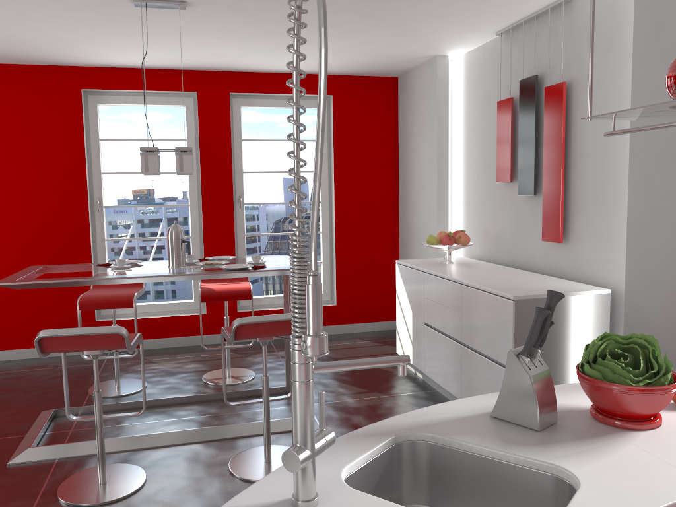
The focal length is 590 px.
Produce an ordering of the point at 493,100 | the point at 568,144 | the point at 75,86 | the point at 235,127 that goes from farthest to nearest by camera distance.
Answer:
1. the point at 235,127
2. the point at 75,86
3. the point at 493,100
4. the point at 568,144

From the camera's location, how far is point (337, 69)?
18.1 ft

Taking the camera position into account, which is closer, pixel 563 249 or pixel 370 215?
pixel 563 249

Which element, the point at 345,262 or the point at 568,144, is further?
the point at 345,262

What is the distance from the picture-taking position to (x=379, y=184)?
598cm

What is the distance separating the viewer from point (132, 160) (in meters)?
5.49

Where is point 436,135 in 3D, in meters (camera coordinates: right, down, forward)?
(0.86, -1.02, 5.09)

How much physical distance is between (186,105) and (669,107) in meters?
4.85

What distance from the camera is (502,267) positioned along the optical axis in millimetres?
4297

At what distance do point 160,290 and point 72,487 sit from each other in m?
2.90

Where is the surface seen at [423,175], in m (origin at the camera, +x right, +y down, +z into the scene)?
(0.79, -0.72, 5.41)

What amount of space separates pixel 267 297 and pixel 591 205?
3.37 m

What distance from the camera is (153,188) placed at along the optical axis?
556 cm

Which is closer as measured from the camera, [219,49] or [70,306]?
[219,49]

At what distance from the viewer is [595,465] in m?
1.20

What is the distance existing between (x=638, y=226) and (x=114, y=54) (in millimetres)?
4096

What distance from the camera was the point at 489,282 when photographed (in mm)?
3571

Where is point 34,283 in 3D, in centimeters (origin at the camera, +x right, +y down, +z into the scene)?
(-162, 16, 313)

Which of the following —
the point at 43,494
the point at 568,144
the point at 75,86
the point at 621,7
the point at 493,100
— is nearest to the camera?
the point at 43,494

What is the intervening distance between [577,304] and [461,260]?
158 cm

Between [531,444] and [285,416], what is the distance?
8.87 ft

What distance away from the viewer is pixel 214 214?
5598 mm

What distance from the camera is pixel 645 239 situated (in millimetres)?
2816
